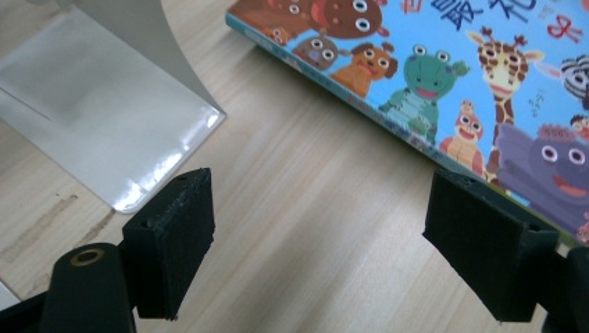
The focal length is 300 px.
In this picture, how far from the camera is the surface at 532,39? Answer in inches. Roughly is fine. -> 8 in
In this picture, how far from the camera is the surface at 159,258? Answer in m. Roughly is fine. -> 0.06 m
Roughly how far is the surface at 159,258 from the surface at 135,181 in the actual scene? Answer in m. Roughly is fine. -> 0.13 m
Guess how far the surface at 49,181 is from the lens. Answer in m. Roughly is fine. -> 0.17 m
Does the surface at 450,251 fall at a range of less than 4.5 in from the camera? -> yes
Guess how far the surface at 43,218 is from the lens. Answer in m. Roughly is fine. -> 0.17 m
